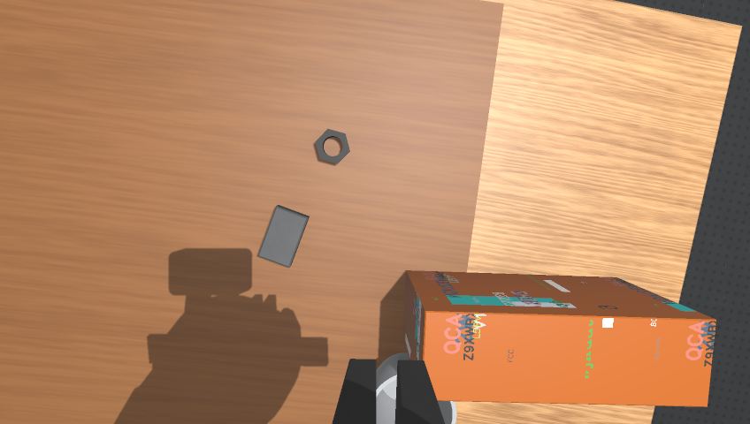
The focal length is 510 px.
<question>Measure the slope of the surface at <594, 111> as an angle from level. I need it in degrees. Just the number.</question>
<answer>0</answer>
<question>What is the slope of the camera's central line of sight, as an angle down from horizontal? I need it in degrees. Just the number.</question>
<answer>85</answer>
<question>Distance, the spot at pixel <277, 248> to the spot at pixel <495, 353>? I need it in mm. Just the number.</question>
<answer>197</answer>
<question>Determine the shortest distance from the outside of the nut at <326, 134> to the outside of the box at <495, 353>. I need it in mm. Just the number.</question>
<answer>110</answer>
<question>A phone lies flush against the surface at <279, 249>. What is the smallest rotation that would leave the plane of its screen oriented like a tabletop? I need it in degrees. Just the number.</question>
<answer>0</answer>
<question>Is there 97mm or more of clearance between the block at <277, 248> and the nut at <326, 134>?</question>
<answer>No.</answer>
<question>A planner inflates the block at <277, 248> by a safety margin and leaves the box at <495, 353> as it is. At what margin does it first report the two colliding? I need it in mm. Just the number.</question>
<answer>95</answer>
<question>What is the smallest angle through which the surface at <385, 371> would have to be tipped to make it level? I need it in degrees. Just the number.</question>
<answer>86</answer>
